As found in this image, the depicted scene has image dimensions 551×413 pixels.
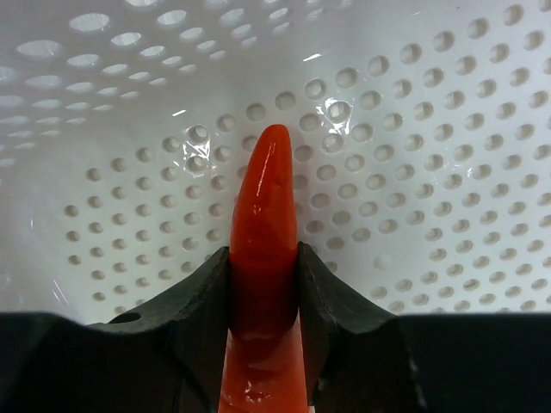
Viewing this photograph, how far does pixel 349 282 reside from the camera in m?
0.156

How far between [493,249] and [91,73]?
0.592 feet

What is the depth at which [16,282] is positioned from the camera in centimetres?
14.6

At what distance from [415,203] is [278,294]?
0.068 m

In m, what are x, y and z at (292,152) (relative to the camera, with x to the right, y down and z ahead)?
(0.006, -0.021, 0.127)

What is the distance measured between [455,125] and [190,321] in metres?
0.118

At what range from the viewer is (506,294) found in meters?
0.156

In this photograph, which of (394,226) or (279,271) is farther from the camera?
(394,226)

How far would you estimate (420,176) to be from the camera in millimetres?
137

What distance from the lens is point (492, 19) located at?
116 millimetres

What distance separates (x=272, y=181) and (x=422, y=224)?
70 mm

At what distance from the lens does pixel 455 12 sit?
11.5cm

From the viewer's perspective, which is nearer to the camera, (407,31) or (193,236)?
(407,31)

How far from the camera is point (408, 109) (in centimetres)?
12.8

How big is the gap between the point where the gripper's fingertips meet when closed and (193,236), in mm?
33

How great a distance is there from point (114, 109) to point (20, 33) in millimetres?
41

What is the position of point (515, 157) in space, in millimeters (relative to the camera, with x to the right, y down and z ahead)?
(94, -21, 133)

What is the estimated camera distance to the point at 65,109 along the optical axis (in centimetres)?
13.2

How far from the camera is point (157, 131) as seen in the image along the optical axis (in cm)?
13.3

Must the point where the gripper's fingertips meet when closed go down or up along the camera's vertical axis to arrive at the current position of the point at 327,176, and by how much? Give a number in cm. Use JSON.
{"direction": "up", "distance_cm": 3.2}

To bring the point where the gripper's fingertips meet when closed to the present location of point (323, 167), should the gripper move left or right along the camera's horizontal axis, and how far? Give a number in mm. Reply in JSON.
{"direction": "right", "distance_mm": 24}

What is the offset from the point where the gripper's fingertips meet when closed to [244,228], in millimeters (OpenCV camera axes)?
(-6, -12, -29)

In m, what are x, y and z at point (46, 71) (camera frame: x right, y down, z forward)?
(-0.088, -0.052, 0.128)

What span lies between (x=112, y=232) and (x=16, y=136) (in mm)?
53
